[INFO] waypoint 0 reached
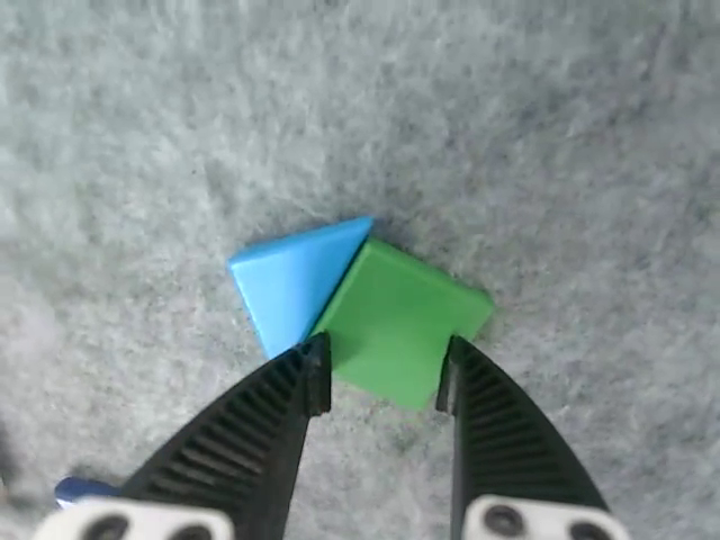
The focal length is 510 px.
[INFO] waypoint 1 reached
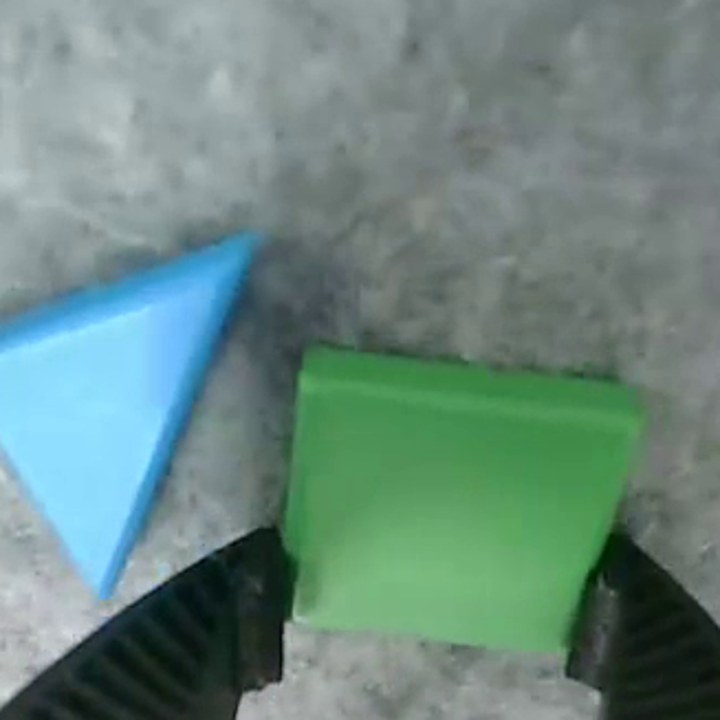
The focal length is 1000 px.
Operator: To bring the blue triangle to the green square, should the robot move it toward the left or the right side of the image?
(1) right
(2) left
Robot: 1
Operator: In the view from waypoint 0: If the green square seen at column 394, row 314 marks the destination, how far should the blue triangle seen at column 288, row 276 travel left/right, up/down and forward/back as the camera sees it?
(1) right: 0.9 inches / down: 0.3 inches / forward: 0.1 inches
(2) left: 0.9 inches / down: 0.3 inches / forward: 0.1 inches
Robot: 1
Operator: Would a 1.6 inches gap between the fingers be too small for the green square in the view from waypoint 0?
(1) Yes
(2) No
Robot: 2
